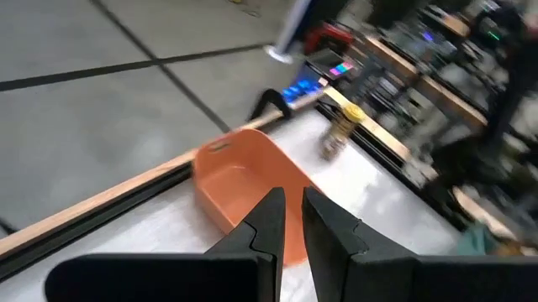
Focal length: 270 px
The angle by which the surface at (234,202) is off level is 1°.
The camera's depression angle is 41°.
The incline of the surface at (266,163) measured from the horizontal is 81°.
